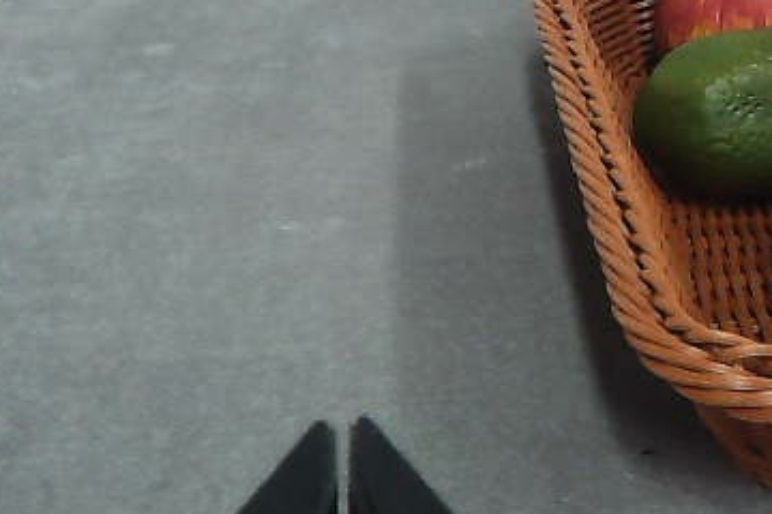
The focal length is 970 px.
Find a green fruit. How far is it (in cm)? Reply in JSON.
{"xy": [740, 112], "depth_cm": 30.8}
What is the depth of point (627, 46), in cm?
42.7
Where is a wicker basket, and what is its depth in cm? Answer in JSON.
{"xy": [706, 343], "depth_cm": 20.8}
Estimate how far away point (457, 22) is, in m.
0.523
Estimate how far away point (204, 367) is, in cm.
31.1
